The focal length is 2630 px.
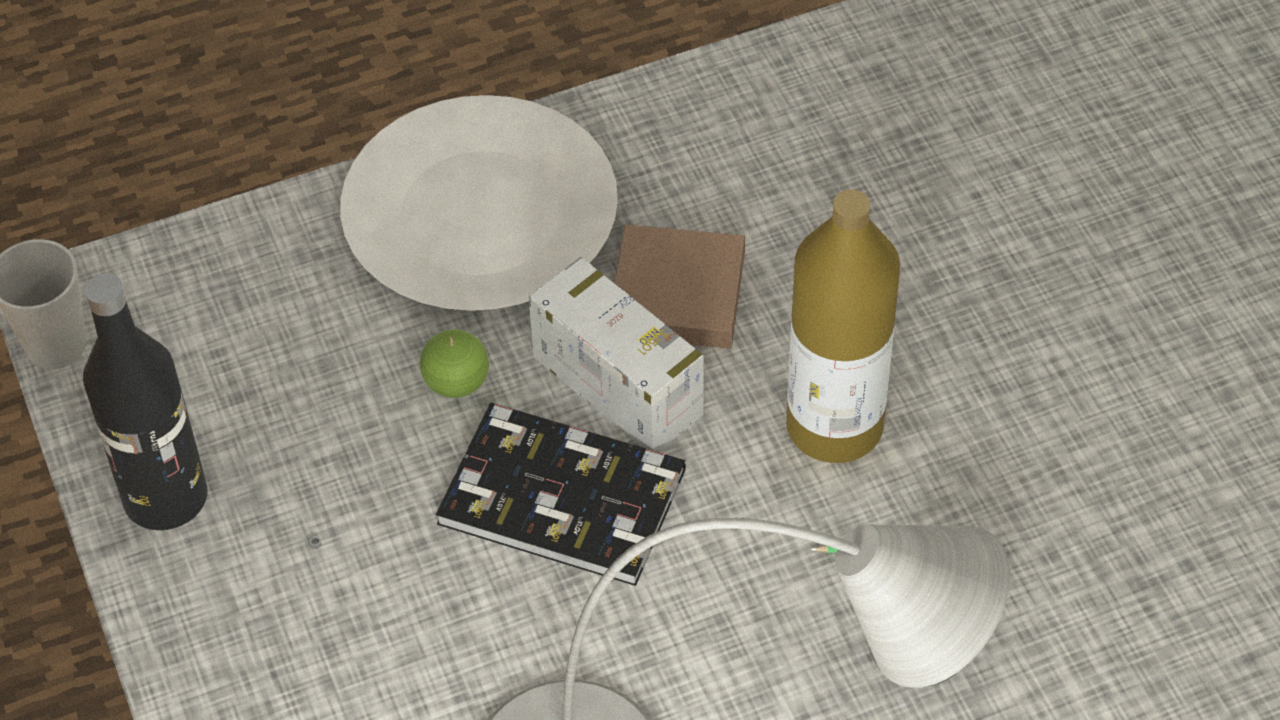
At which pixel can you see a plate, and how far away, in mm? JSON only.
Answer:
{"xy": [477, 201], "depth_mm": 2527}

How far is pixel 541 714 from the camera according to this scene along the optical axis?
218.5 cm

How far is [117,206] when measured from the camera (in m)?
3.367

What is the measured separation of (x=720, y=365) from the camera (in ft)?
7.918

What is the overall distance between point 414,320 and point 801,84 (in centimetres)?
46.9

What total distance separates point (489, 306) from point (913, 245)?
1.335ft

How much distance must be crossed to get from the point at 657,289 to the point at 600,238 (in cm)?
8.5

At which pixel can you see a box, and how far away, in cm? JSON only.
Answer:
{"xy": [684, 279], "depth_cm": 243.7}

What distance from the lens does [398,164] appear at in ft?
8.355

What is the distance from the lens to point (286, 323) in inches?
96.44

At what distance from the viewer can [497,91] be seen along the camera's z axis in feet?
11.389

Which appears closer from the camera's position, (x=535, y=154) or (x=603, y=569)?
(x=603, y=569)

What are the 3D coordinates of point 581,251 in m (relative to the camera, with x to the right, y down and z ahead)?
(-0.055, -0.102, 2.472)

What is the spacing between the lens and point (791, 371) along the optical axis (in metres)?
2.291

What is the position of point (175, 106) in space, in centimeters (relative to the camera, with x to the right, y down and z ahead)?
(-61.1, -33.4, 346.5)

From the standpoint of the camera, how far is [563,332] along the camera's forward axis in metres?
2.337

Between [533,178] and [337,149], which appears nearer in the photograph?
[533,178]

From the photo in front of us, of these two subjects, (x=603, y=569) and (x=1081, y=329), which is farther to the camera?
(x=1081, y=329)

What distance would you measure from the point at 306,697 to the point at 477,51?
1472mm
